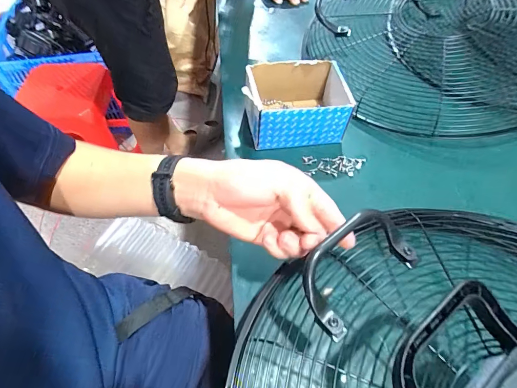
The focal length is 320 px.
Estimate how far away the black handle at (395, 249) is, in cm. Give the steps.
Opposite edges: (311, 310), (396, 227)
Actual size ≈ 10.5 cm
Apparent size = √((396 − 311)² + (310 − 227)²) = 119 px
Distance from the camera = focal length × actual size / apparent size = 320 × 10.5 / 119 = 28.2 cm
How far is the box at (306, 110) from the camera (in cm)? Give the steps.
Opposite edges: (244, 103), (355, 103)
Actual size ≈ 16.5 cm
Apparent size = 355 − 244 = 111 px
Distance from the camera = focal length × actual size / apparent size = 320 × 16.5 / 111 = 47.6 cm
